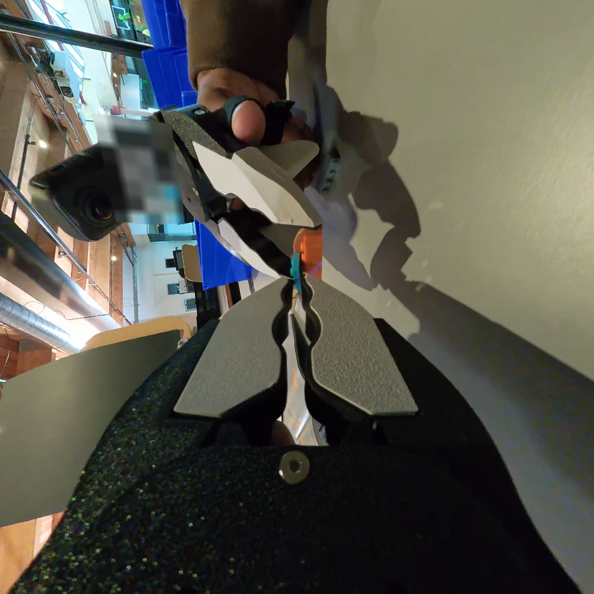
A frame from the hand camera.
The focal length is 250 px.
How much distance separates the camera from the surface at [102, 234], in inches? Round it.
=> 7 in.
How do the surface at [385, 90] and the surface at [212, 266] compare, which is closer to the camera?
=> The surface at [385, 90].
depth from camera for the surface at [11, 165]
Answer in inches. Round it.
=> 137 in.
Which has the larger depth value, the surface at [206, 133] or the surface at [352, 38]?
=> The surface at [352, 38].
